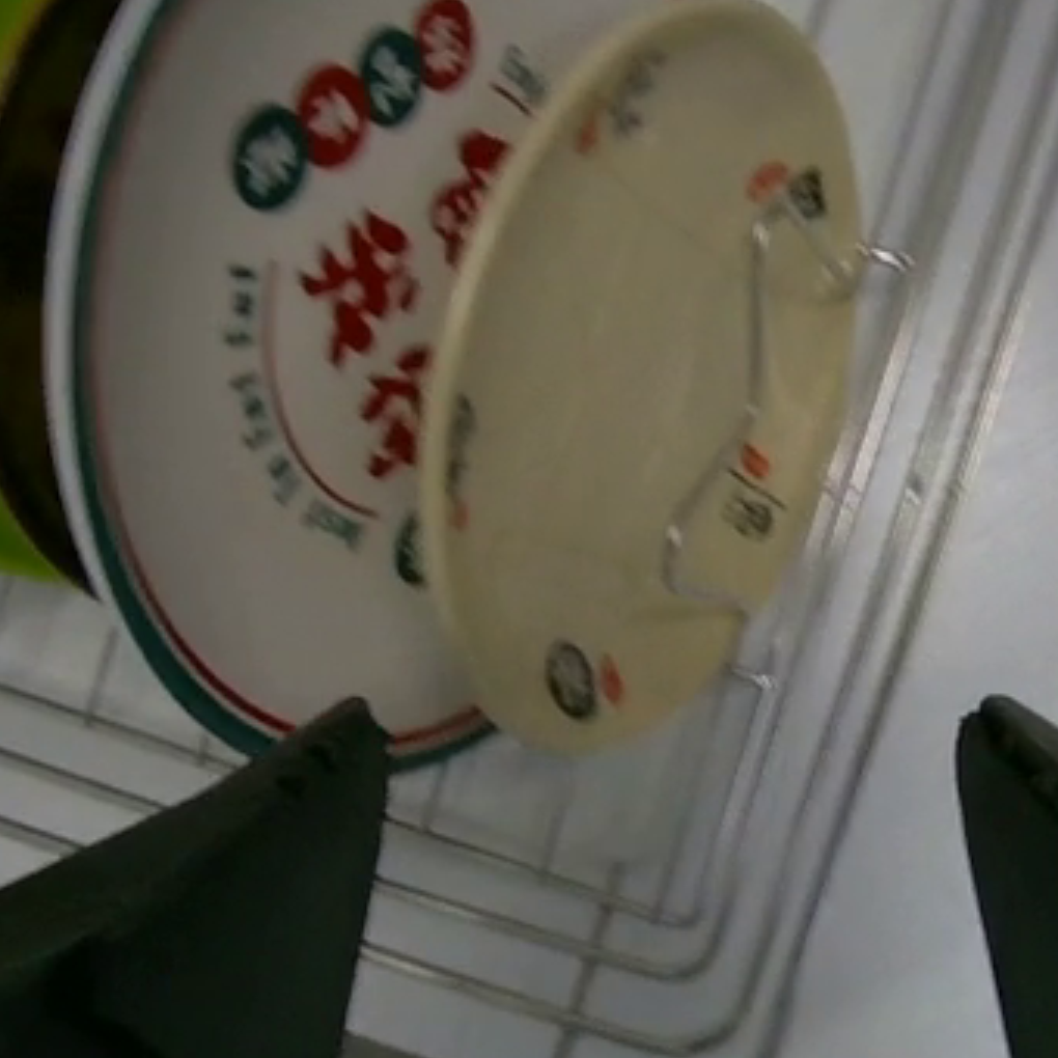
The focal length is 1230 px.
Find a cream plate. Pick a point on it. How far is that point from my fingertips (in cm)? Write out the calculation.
Where the fingertips would meet: pixel (667, 727), depth ≈ 14.9 cm
Cream plate: pixel (595, 356), depth ≈ 23.3 cm
Forward = object depth - fingertip depth = 23.3 - 14.9 = 8.4 cm
Right of the fingertips ≈ -1.5 cm
Down from the fingertips ≈ -5.7 cm
Total distance = √(forward² + right² + down²) = √(8.4² + (-1.5)² + (-5.7)²) = 10.3 cm
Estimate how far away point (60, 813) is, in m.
0.317
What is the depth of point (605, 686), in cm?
25.5
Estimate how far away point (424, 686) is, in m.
0.243
